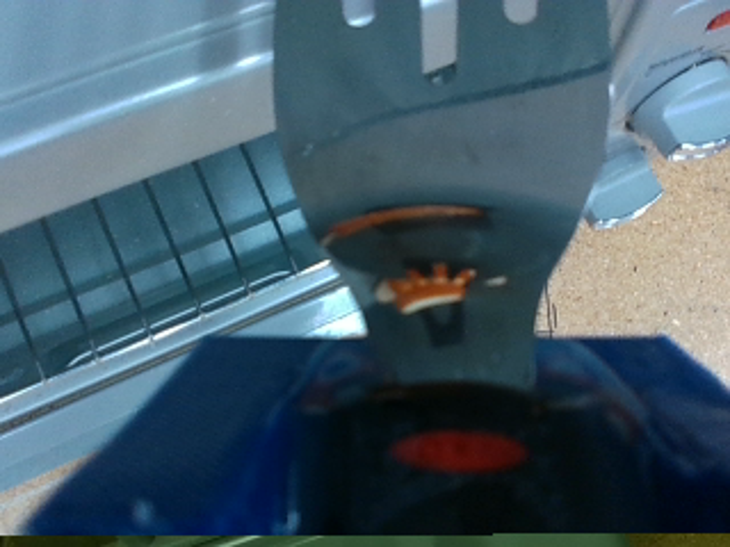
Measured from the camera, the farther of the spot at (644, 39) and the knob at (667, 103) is the knob at (667, 103).
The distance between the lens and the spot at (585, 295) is 40.8 cm.
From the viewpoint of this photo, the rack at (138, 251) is 29.2 cm away.
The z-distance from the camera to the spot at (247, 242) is 29.4 cm.
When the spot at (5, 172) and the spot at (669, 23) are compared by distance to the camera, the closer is the spot at (5, 172).
